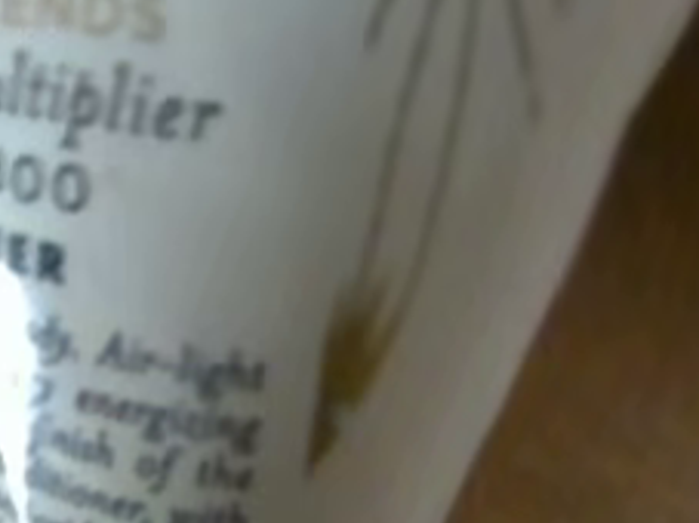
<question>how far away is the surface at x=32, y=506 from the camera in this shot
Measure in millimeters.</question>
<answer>55 mm</answer>
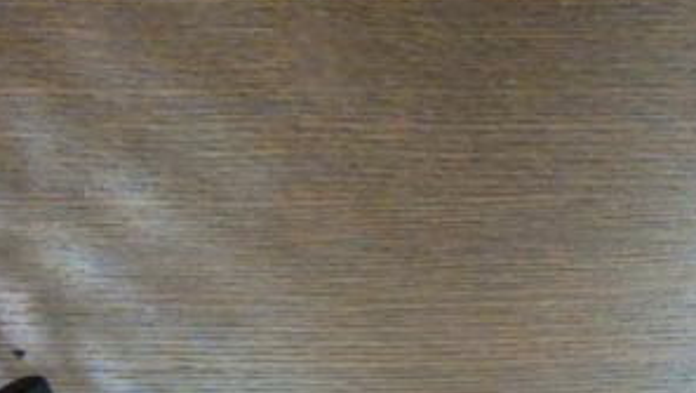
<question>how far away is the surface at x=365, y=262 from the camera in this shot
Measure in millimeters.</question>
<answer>194 mm</answer>
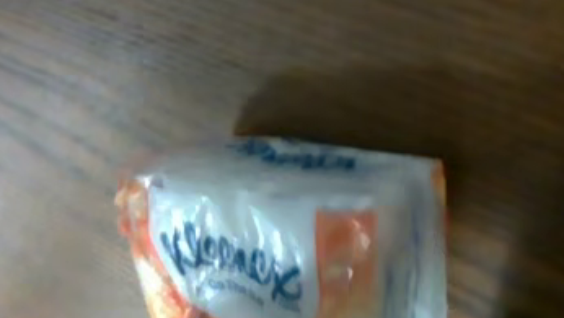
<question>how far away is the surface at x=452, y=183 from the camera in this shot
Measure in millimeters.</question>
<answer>87 mm</answer>
